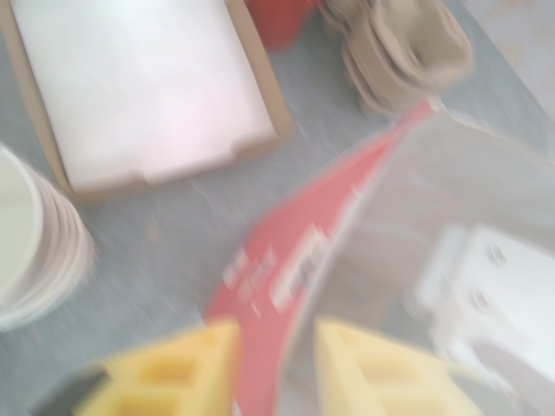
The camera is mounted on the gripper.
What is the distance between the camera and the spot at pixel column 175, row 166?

32.3 cm

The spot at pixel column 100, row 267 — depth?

30.3 cm

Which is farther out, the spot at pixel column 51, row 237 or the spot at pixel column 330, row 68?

the spot at pixel column 330, row 68

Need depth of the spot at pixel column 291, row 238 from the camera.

15.5 cm

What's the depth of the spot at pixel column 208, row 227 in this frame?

33.7 cm

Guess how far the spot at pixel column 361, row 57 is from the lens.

35.0 cm

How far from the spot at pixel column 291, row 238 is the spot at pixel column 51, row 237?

10.8 cm

